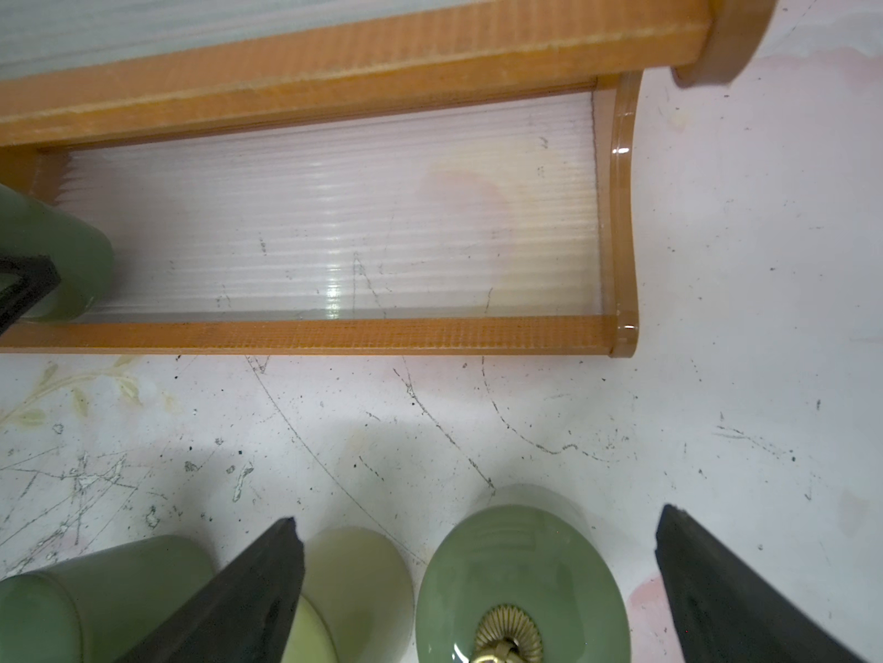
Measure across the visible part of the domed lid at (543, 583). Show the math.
Physical size ≈ 7.7 cm
Opposite edges: (422, 583), (616, 583)
Size in the image = 616 − 422 = 194 px
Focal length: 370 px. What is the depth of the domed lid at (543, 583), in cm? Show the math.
Depth = focal length × physical size / size in the image = 370 × 7.7 / 194 = 14.7 cm
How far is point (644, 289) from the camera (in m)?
0.229
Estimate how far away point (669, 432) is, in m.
0.207
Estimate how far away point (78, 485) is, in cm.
26.2
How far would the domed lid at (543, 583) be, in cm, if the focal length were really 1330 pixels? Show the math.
Depth = focal length × physical size / size in the image = 1330 × 7.7 / 194 = 52.8 cm
